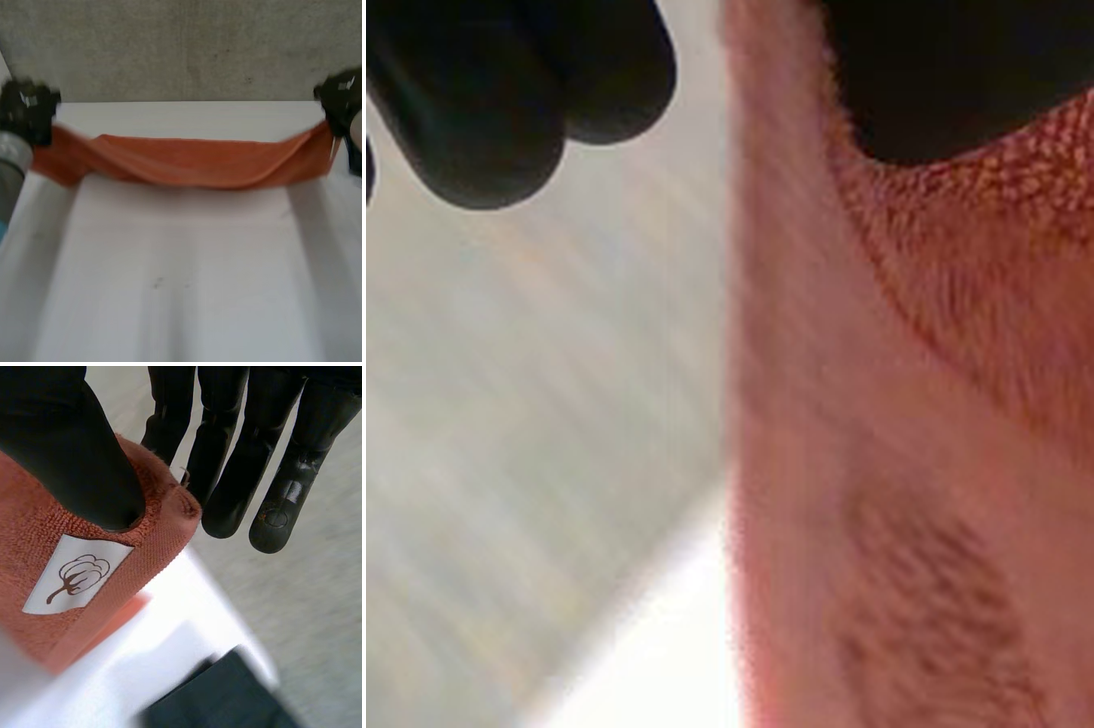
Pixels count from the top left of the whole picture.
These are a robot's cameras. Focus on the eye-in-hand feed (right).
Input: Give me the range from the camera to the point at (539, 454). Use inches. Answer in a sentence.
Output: From the viewpoint of this photo, the point at (539, 454) is 24.5 in away.
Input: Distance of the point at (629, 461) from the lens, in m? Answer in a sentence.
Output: The point at (629, 461) sits 0.634 m from the camera.
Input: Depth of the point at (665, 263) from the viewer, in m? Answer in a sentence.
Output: The camera sees the point at (665, 263) at a depth of 0.614 m.
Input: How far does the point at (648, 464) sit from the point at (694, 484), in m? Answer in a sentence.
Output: The distance of the point at (694, 484) from the point at (648, 464) is about 0.025 m.
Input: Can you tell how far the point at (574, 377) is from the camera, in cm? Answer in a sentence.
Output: The distance from the camera to the point at (574, 377) is 61.8 cm.
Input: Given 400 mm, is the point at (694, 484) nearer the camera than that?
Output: No
